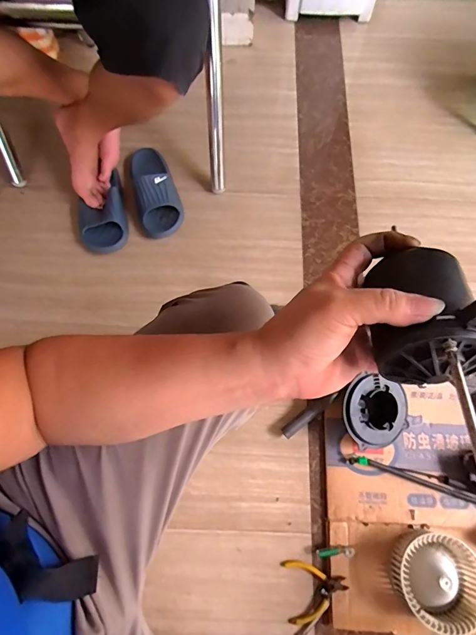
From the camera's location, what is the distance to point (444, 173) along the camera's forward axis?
1040 millimetres

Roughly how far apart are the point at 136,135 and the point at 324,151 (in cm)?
54.5

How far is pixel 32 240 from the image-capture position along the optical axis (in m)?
0.91

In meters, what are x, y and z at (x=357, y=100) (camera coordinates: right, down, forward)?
(0.390, -0.710, 1.192)

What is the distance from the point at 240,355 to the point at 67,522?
26.5 cm

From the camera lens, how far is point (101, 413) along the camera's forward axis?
28.4 centimetres

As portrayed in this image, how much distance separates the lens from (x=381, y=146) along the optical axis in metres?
1.10

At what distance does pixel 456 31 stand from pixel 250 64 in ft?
2.64

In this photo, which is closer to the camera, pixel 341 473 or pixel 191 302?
pixel 191 302

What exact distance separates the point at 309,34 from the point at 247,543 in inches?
63.26

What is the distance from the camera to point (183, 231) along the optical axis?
3.113 ft

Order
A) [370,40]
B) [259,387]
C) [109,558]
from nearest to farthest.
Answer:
[259,387], [109,558], [370,40]

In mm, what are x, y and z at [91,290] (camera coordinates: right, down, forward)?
(-357, -66, 886)

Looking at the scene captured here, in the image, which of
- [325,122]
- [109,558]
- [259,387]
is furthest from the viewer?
[325,122]

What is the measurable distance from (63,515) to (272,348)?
0.932ft

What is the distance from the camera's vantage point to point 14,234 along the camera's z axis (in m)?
0.91

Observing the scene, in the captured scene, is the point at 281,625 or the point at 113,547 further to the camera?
the point at 281,625

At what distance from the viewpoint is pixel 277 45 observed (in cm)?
130.7

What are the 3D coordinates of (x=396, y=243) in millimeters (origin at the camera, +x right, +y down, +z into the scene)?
(118, -55, 271)

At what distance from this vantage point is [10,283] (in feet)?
2.88

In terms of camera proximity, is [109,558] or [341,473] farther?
[341,473]

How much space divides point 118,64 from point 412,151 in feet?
2.77

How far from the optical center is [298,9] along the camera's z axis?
131.2cm
